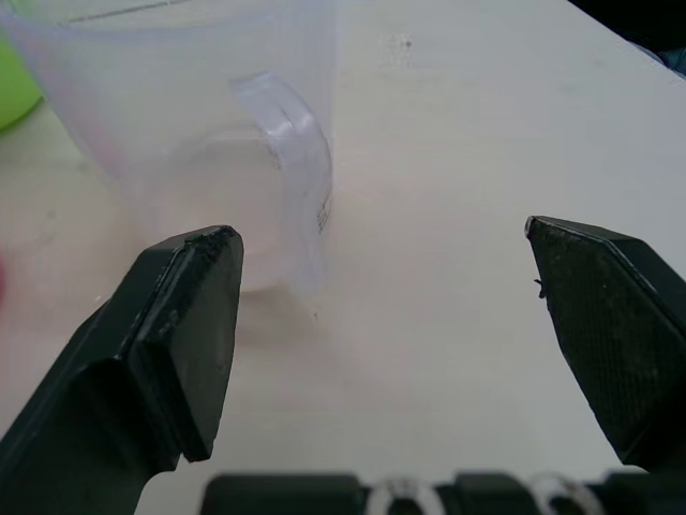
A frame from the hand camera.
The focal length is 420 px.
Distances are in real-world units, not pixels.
The distance from the point at <564, 344> to the point at <339, 219> is 13cm.
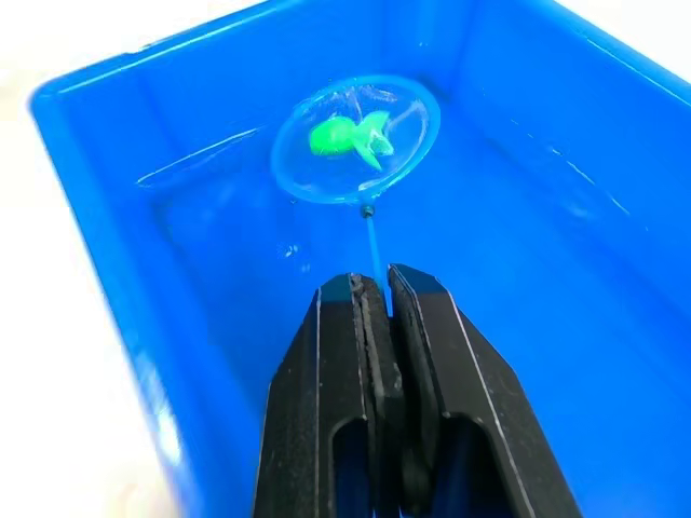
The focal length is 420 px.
The distance from the point at <536, 275> to the green toy fish at <352, 135> is 10cm.
